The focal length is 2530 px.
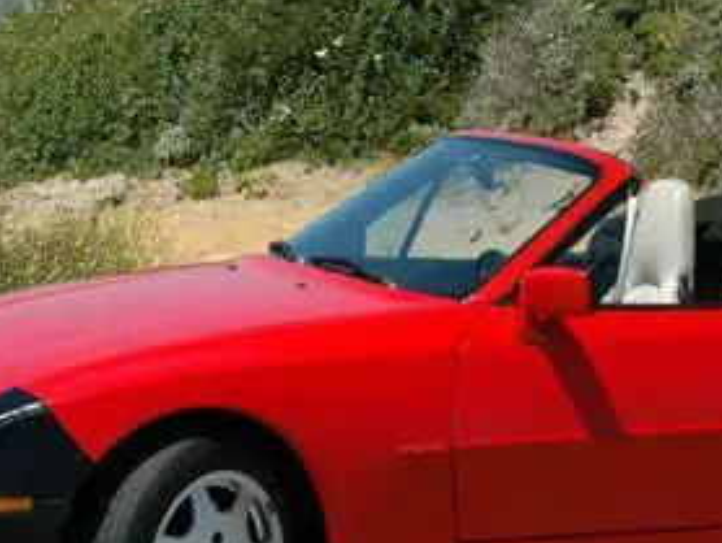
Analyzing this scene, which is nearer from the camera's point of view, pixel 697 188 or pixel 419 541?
pixel 419 541

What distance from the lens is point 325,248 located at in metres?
7.37

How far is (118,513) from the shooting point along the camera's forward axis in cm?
615

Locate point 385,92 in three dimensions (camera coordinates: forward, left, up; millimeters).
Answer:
(21346, -207, 1513)

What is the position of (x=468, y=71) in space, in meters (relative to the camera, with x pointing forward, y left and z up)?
(21.50, -0.92, 1.70)

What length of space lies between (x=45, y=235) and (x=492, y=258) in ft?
19.1

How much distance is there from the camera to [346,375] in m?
6.41

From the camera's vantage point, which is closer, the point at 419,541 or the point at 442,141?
the point at 419,541

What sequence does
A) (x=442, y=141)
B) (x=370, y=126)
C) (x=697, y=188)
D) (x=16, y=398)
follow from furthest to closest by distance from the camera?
1. (x=370, y=126)
2. (x=697, y=188)
3. (x=442, y=141)
4. (x=16, y=398)

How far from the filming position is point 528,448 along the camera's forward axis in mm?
6576

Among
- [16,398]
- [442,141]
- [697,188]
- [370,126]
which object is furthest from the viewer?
[370,126]

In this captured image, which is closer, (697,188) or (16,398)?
(16,398)

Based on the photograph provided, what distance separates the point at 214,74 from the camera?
858 inches

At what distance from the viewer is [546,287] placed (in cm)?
643

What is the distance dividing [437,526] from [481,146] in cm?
147

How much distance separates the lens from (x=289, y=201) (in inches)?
781

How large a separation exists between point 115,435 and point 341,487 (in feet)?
2.01

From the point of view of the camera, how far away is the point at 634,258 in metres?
7.15

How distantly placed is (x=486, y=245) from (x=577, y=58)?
14290 mm

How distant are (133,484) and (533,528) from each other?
1120 mm

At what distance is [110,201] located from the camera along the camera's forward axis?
20.5m

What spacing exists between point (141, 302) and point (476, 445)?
102 cm

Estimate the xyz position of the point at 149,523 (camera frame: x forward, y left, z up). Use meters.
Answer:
(6.15, 0.51, -0.61)
